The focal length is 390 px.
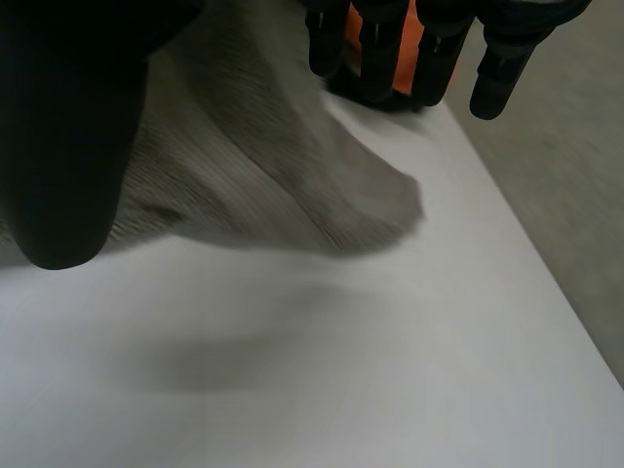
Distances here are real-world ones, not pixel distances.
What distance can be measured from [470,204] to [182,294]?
43.9cm

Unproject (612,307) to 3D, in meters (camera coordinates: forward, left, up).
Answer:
(0.501, -0.401, -0.101)

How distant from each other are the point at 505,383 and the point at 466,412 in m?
0.07

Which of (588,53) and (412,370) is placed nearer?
(412,370)

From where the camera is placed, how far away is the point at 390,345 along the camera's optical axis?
0.28 metres

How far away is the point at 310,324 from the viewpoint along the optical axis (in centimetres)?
25.3

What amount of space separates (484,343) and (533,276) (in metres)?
0.23

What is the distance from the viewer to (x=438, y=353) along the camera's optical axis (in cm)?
30.7

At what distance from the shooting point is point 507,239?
544 mm

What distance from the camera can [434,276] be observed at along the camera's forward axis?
36.5 cm

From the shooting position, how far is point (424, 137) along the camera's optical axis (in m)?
0.57

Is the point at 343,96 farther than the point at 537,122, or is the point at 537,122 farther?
the point at 537,122

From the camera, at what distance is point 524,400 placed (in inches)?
13.43

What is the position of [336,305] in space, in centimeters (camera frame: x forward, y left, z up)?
(27.5, -2.0, -5.4)

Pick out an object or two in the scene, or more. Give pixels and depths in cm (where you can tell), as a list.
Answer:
- towel (264, 166)
- orange cloth (405, 73): 51.0 cm

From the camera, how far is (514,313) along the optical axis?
0.42m

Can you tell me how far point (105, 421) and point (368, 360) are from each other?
16.1cm

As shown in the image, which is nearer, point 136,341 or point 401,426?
point 136,341
